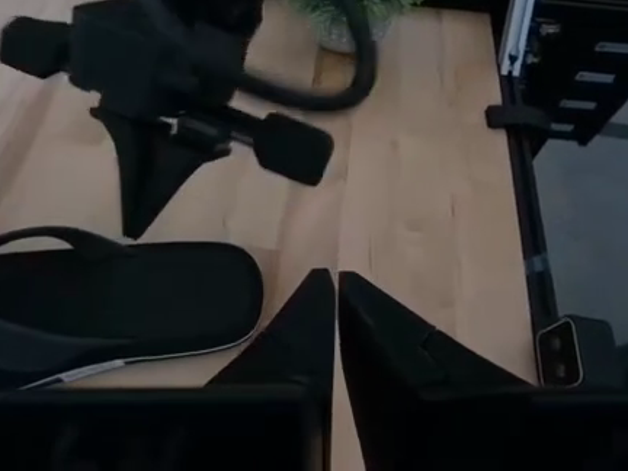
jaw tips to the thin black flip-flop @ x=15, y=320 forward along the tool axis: 19 cm.
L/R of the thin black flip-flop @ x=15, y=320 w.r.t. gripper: Left.
